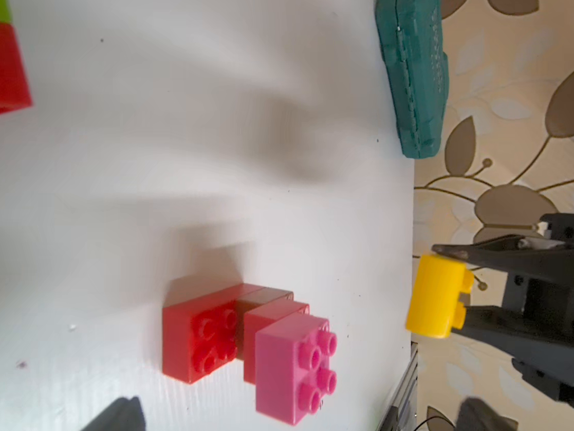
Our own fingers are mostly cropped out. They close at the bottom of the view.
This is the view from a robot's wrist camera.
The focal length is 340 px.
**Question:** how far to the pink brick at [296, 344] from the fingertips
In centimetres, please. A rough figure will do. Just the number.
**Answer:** 4

